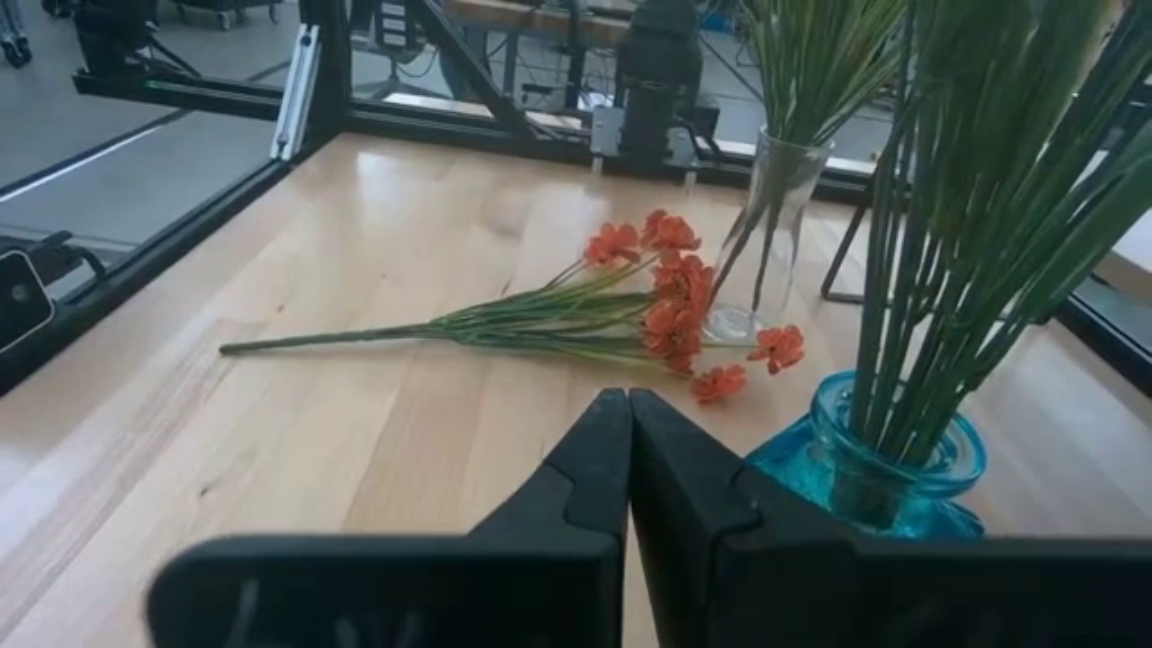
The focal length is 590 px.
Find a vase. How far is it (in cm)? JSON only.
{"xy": [758, 252], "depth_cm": 40.5}
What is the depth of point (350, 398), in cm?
31.6
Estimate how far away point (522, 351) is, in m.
0.37
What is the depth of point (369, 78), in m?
0.67
